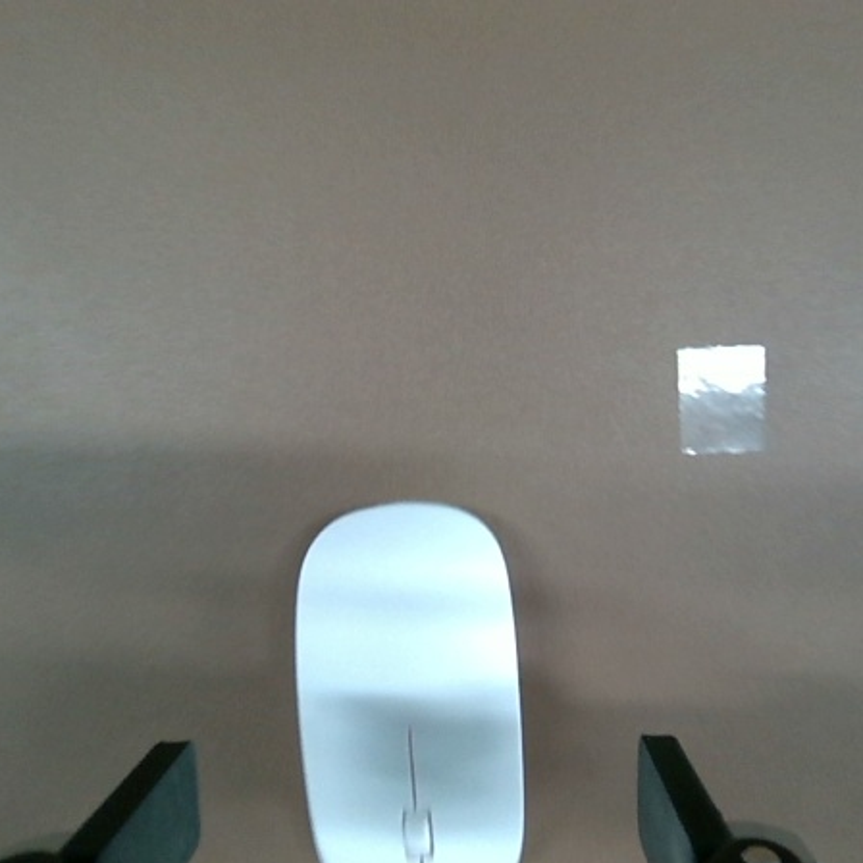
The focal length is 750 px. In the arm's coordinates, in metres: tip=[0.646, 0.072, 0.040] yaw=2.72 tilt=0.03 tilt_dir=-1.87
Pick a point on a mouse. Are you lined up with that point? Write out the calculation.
Mouse: at (411, 704)
Where the gripper would land: (431, 688)
Offset right in the image ≈ -0.006 m
Offset up in the image ≈ -0.005 m
Image right, in the arm's axes = (cos(yaw), sin(yaw)) = (cos(2.72), sin(2.72)) = (-0.912, 0.409)
Image up, in the arm's axes = (-sin(yaw), cos(yaw)) = (-0.409, -0.912)
Move = offset right × image right + offset up × image up = -0.006 × (-0.912, 0.409) + (-0.005) × (-0.409, -0.912) = (0.008, 0.002) m
Goal = tip + move = (0.646, 0.072) + (0.008, 0.002) = (0.654, 0.074) m
Distance to move = √(0.008² + 0.002²) = 0.008 m
Lined up (within 0.02 m)? 0.008 < 0.02, so yes
